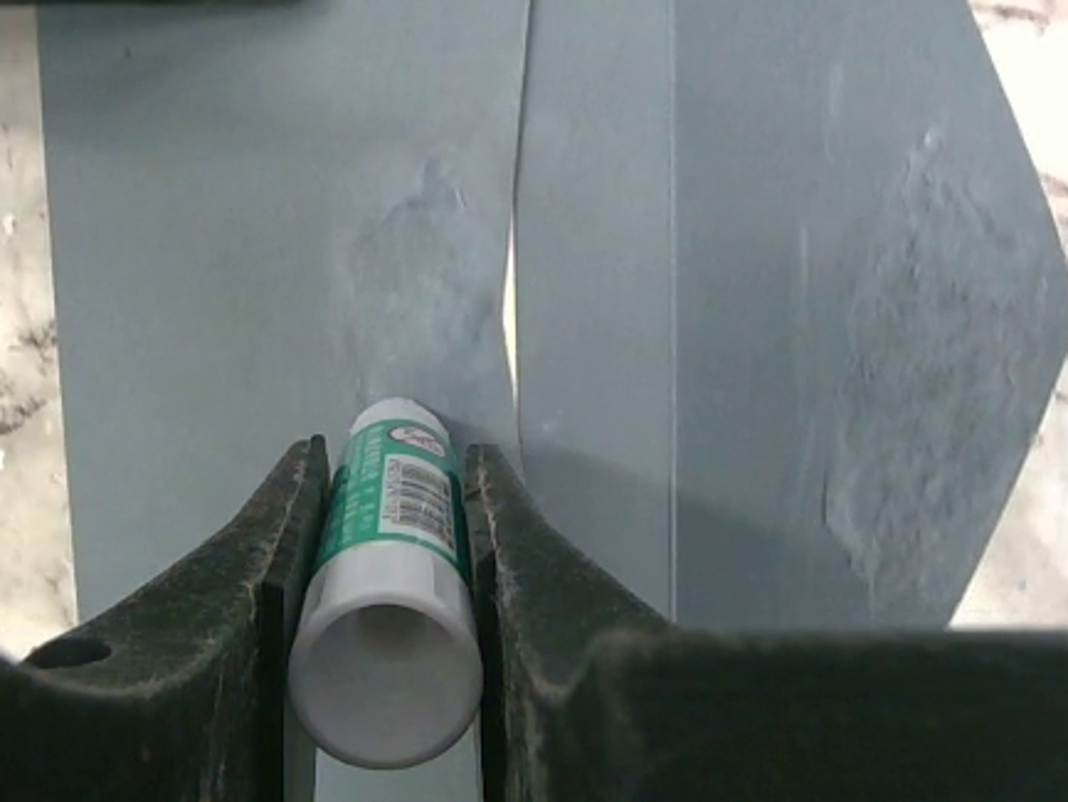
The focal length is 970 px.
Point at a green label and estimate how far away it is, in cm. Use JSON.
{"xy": [398, 484], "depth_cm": 12.2}
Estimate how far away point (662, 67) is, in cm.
15.7
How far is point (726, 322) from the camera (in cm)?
16.0
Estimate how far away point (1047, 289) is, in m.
0.15
